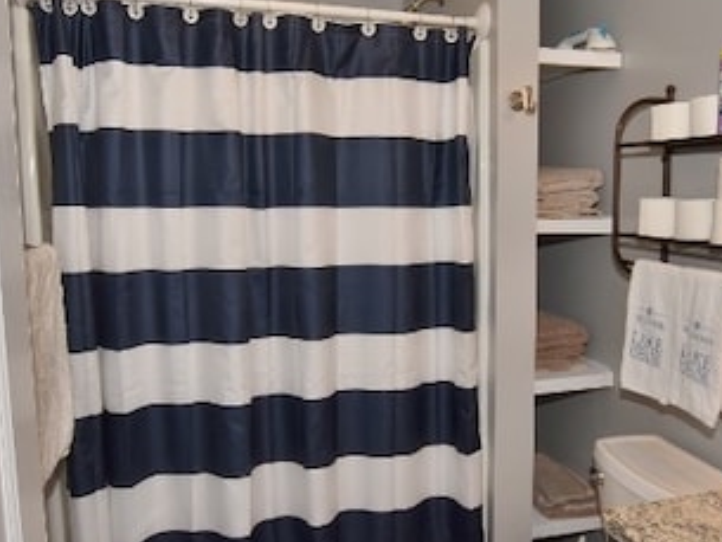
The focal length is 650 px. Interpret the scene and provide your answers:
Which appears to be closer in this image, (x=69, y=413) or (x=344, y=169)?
(x=69, y=413)

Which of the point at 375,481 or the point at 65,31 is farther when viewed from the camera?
the point at 375,481

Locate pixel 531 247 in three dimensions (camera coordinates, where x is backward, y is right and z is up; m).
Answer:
(-1.89, 0.51, 0.07)

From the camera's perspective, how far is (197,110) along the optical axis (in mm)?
1744

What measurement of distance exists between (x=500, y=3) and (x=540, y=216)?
0.63m

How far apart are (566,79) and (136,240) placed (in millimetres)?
1554

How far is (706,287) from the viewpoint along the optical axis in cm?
154

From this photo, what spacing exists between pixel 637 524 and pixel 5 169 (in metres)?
1.15

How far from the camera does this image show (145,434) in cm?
180

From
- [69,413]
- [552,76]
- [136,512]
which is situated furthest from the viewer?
[552,76]

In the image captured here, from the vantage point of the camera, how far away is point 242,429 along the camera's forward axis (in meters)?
1.83

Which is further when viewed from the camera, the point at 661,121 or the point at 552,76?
the point at 552,76

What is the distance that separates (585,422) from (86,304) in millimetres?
1643

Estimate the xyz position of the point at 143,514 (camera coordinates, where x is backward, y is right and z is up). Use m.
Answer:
(-1.82, -0.58, -0.66)

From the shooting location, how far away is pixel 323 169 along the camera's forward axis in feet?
6.05

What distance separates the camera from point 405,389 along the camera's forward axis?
193 centimetres

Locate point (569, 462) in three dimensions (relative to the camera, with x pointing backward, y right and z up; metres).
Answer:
(-2.38, 0.78, -0.72)

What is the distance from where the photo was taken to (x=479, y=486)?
199 centimetres

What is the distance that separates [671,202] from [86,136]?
58.9 inches

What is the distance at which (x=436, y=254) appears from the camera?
1.91 m

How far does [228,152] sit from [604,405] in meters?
1.44

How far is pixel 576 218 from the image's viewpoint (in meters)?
2.00

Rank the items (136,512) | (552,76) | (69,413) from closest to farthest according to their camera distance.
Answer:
(69,413)
(136,512)
(552,76)
